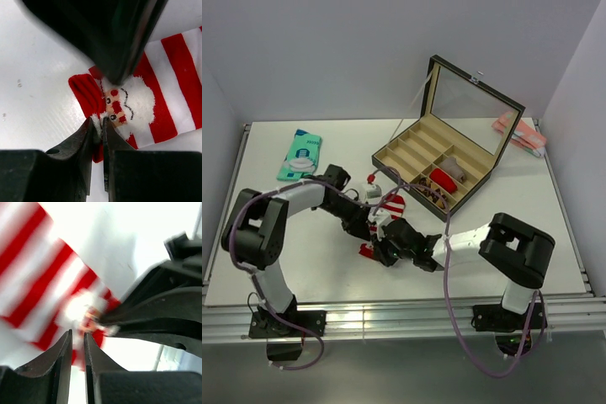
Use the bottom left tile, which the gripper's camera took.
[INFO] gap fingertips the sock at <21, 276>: 65 millimeters
